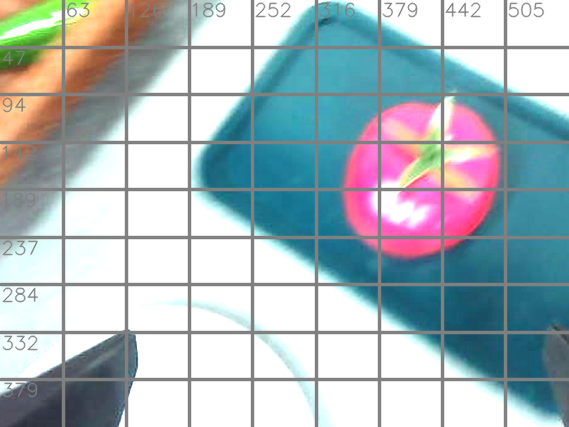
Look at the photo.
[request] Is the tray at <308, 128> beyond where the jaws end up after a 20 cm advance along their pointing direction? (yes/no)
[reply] yes
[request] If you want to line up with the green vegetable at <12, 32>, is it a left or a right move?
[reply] left
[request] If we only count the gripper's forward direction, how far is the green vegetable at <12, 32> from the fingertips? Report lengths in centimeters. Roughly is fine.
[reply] about 25 cm
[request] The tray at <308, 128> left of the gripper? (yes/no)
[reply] yes
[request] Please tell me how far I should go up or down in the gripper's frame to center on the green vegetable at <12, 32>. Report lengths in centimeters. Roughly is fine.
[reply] up 5 cm
